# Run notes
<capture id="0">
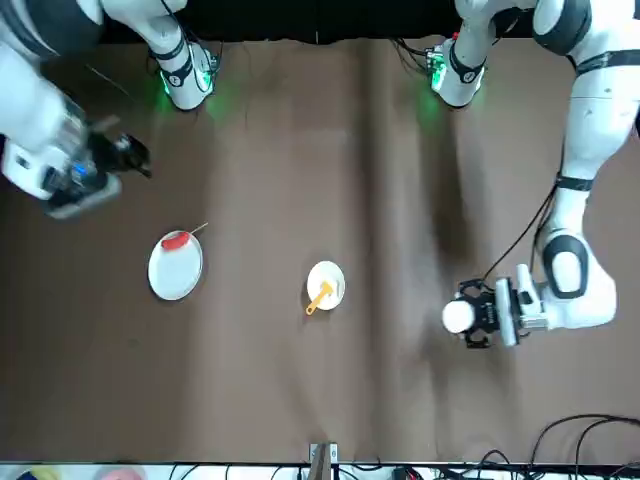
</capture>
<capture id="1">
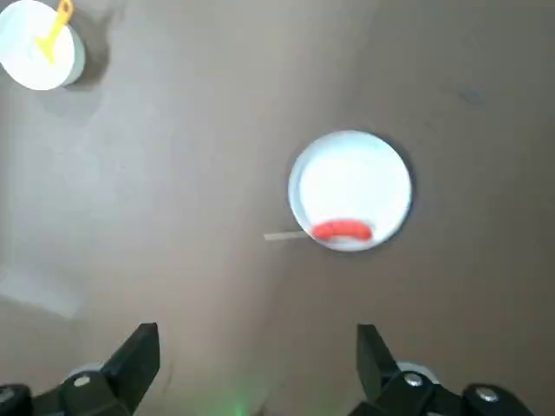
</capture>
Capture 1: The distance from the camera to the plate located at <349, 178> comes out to 0.53 m.
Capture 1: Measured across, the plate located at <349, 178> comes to 0.19 m.
